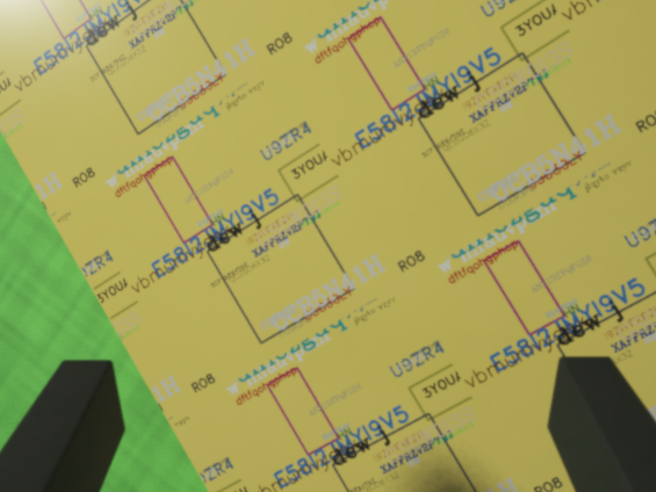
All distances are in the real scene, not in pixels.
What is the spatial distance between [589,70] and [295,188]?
0.259 ft

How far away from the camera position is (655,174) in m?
0.156

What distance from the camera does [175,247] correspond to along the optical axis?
17.9 cm

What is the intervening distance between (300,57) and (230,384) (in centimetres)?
9.1

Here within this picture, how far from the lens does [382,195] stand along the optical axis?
16.8 cm

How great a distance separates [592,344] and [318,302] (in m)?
0.070

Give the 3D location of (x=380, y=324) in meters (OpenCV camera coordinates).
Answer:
(0.014, 0.021, 0.171)

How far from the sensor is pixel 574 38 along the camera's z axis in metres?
0.157

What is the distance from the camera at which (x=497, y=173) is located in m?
0.163

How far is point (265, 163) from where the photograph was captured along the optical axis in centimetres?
17.3

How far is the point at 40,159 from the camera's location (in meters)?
0.185

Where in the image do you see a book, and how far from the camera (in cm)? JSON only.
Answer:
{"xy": [363, 201], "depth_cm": 16.9}

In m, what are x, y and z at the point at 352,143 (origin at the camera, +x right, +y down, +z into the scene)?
(0.006, -0.027, 0.169)

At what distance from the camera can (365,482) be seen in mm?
174

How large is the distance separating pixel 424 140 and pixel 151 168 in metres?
0.075
